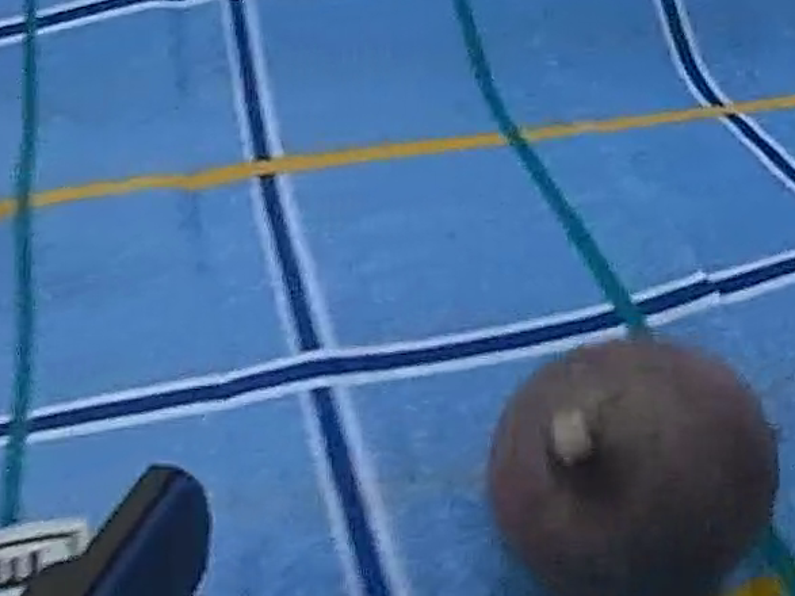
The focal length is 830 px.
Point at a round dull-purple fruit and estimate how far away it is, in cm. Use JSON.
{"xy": [631, 489], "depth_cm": 12.3}
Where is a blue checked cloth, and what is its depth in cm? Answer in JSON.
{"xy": [408, 80], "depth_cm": 26.9}
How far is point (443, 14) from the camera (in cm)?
28.0
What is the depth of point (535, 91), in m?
0.277
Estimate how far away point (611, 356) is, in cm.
13.6
